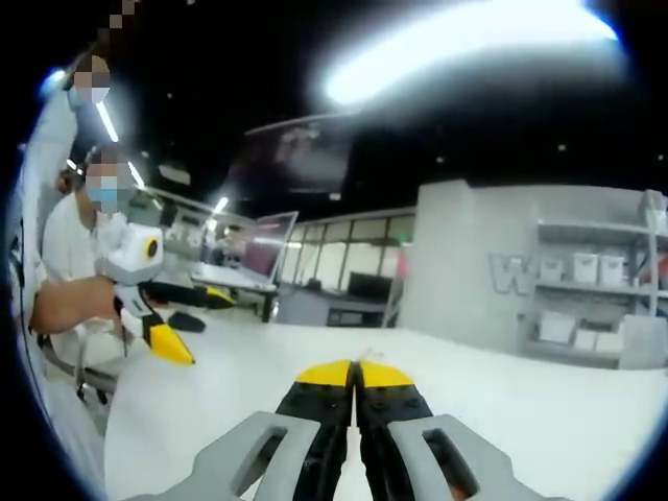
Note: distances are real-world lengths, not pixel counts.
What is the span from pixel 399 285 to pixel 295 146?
2553mm

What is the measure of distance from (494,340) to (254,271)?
7.544 ft

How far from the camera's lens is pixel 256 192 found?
30.10 inches

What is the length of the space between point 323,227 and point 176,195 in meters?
3.822

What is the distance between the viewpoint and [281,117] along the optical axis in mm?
2318

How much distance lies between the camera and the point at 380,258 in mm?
4030

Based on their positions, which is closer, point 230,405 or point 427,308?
point 230,405

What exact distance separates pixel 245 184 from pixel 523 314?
8.114 ft

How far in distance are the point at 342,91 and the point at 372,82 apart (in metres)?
0.265

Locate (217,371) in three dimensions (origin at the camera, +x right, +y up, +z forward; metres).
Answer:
(-0.218, -0.187, 0.290)

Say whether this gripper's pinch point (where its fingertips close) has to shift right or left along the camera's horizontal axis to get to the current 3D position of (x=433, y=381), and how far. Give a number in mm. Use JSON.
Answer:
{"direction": "right", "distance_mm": 197}

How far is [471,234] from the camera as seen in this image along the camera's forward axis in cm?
238.6

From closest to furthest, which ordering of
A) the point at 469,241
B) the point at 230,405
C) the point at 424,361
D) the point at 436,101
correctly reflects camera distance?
the point at 230,405
the point at 424,361
the point at 436,101
the point at 469,241

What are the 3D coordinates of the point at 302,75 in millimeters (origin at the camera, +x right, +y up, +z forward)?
(-464, 1869, 1644)

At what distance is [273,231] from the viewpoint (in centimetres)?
76.3

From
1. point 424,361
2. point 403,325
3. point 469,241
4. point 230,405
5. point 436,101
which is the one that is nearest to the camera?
point 230,405

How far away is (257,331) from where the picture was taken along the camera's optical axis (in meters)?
0.591

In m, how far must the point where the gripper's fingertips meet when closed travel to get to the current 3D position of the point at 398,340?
0.849

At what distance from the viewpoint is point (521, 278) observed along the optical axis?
1.779 meters

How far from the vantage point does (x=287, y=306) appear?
279.3 cm

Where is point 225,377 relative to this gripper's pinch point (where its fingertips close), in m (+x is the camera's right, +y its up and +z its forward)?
(-0.208, -0.136, 0.155)

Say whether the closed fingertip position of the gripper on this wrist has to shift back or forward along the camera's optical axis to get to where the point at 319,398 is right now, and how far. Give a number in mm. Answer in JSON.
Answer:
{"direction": "back", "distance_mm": 57}

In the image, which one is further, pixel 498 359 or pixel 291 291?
pixel 291 291

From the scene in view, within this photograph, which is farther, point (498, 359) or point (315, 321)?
point (315, 321)

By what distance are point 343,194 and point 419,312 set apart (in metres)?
2.367

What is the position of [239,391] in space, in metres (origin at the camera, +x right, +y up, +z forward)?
(-0.159, -0.195, 0.256)

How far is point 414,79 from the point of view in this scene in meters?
1.651
